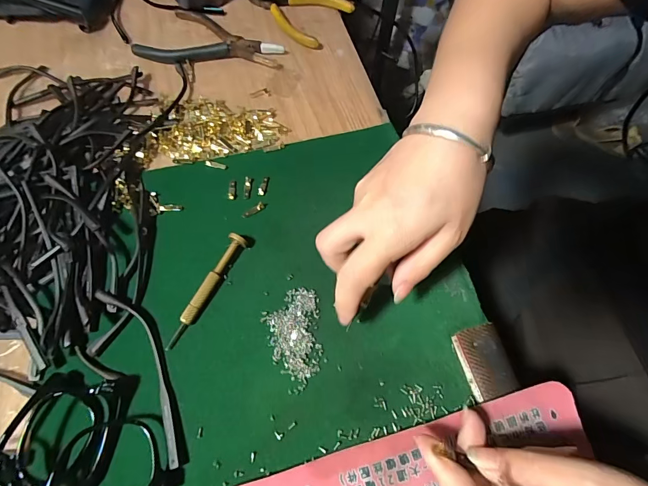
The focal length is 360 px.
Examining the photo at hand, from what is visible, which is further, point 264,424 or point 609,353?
point 609,353

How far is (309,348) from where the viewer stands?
255 mm

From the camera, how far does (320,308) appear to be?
26.8cm

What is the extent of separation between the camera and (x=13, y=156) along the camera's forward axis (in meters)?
0.298

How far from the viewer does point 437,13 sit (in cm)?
119.3

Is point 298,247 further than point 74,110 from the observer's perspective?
No

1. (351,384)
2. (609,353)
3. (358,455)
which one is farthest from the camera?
(609,353)

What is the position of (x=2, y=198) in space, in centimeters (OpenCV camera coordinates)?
(-25.1, -3.5, 28.1)

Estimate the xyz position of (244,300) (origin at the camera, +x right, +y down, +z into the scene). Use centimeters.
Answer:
(-6.0, 4.3, 27.0)

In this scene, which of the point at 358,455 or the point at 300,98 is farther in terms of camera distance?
the point at 300,98

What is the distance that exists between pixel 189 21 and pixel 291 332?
36.7 cm

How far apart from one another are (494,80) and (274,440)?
0.258 m

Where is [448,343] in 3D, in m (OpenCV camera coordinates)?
(0.089, 0.072, 0.260)

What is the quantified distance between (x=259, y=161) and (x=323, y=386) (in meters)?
0.196

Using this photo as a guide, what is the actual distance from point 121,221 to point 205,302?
10.8 centimetres

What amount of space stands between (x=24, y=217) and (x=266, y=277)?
192 millimetres

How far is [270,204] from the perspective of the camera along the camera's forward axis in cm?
30.5

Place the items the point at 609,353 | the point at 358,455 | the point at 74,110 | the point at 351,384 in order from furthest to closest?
the point at 74,110
the point at 609,353
the point at 351,384
the point at 358,455

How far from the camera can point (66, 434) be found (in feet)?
0.770

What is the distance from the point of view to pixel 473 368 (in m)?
0.248

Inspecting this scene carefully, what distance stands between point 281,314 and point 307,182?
12.1 centimetres

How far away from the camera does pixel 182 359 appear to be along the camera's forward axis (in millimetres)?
250

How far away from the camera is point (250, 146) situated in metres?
0.332
